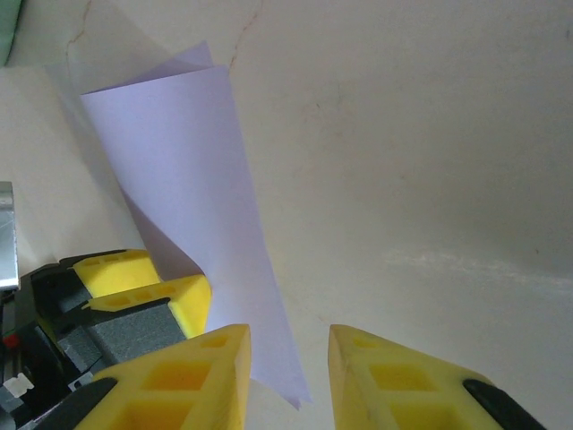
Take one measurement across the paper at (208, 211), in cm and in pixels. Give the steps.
Physical size ~ 20.5 cm
Opposite edges: (149, 72), (291, 403)
Size in pixels = sqrt((291 - 149)**2 + (403 - 72)**2) = 360 px
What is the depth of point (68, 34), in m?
0.21
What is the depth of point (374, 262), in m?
0.13
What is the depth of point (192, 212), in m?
0.20
